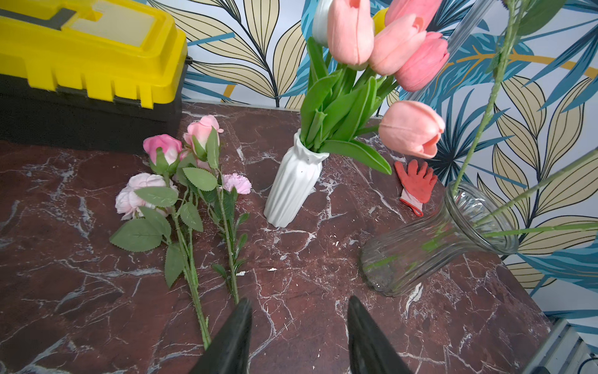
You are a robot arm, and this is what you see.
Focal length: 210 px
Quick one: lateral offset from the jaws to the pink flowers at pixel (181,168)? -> Maybe 7.0 inches left.
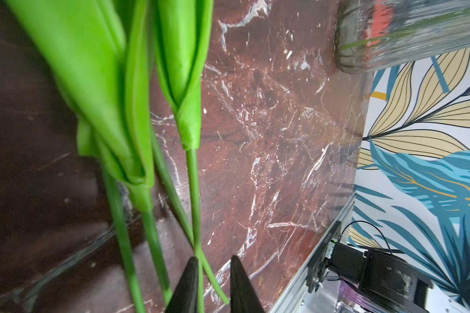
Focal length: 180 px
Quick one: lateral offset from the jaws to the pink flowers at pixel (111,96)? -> Maybe 1.2 inches left.
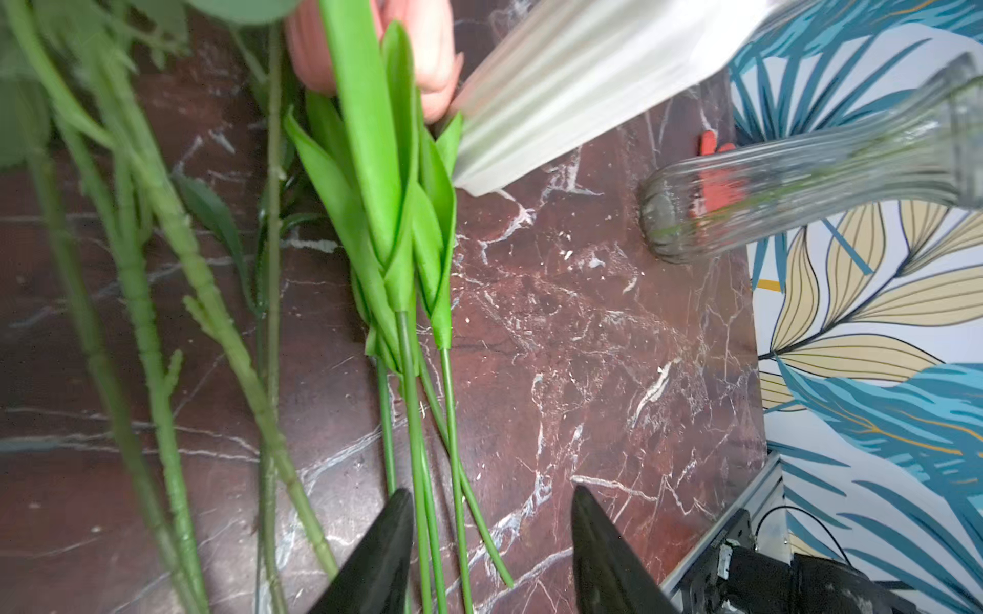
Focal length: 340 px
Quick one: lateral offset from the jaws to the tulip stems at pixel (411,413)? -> Maybe 1.4 inches left.
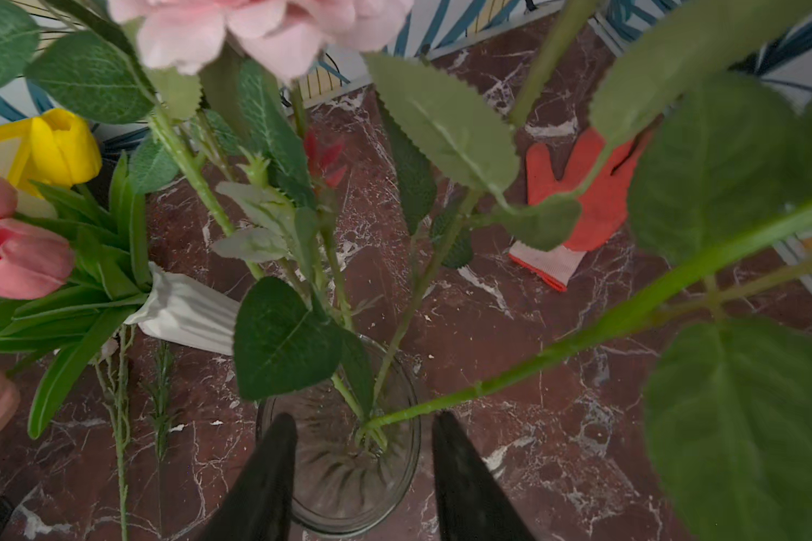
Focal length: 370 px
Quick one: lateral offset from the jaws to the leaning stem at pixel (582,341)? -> Maybe 2.3 inches right.
